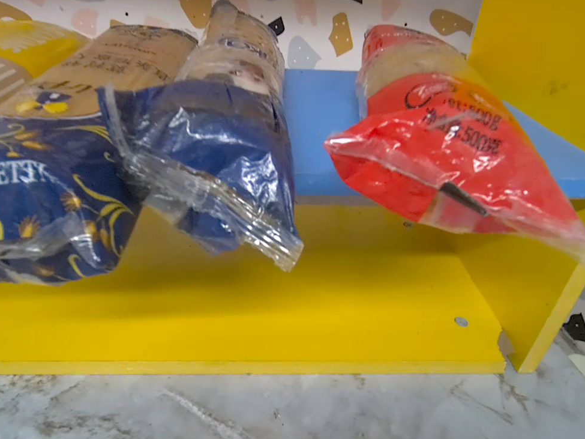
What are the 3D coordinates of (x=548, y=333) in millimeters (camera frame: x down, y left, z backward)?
(72, -170, -273)

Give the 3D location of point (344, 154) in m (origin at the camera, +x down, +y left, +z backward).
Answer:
(-0.022, -0.019, -0.152)

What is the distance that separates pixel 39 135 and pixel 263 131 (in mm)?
75

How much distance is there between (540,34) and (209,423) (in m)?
0.320

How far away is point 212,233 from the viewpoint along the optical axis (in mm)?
149

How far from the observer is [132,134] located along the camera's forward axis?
0.429 ft

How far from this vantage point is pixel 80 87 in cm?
18.0

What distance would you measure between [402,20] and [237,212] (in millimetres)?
424

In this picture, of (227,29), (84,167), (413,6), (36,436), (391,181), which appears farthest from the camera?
(413,6)

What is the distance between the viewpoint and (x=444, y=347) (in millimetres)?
292

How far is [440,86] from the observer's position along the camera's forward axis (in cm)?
16.7

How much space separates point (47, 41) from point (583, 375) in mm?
436

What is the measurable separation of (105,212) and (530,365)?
0.970ft

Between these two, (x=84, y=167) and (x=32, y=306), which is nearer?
(x=84, y=167)

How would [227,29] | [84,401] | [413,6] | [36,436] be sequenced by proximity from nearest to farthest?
[36,436]
[84,401]
[227,29]
[413,6]

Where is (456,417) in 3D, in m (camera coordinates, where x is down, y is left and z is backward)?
(0.120, -0.105, -0.258)

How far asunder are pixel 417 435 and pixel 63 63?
28.5 cm

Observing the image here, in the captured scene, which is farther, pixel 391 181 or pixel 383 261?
pixel 383 261

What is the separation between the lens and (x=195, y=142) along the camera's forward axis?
13.6 cm

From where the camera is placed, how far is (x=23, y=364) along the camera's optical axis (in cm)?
25.5

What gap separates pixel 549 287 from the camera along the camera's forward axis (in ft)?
0.874

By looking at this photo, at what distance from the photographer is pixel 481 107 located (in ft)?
0.512

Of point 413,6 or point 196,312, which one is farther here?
point 413,6
